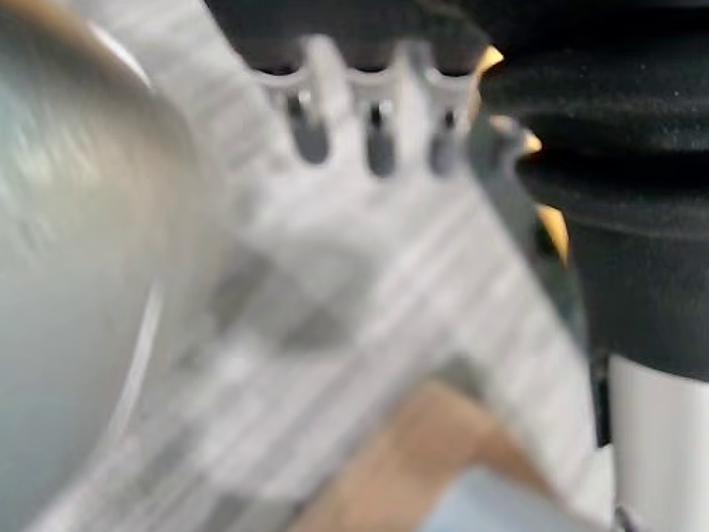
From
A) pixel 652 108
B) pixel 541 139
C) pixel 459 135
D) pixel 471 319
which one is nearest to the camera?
pixel 652 108

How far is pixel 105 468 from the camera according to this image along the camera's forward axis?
483 millimetres

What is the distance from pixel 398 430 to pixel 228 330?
0.282 metres

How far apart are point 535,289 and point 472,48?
2.377 feet

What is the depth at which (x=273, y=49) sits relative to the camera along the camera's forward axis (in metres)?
0.103

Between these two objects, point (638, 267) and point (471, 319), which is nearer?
point (638, 267)

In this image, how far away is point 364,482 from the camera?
1.885ft

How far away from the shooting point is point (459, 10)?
73 millimetres

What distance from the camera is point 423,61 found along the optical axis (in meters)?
0.099

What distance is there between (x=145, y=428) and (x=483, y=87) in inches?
21.09

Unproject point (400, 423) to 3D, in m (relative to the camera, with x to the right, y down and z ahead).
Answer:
(0.070, 0.230, 0.621)

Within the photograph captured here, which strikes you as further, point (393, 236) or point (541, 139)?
point (393, 236)

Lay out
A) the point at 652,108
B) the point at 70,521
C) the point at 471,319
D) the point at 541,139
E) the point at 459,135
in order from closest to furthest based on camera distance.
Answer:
the point at 652,108 → the point at 541,139 → the point at 459,135 → the point at 70,521 → the point at 471,319

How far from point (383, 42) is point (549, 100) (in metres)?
0.051

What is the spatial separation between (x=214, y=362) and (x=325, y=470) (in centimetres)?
22.0

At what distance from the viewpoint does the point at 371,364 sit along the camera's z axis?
2.012ft

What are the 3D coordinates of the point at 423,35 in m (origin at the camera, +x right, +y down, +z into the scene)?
(0.015, -0.050, 0.091)

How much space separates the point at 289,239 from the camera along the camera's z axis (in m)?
0.553

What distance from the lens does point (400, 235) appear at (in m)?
0.620

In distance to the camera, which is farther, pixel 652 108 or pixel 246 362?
pixel 246 362

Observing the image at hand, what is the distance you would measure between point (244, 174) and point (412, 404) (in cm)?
40.4

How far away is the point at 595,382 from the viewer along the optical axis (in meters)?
0.084

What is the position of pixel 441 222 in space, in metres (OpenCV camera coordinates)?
(0.138, -0.068, 0.649)
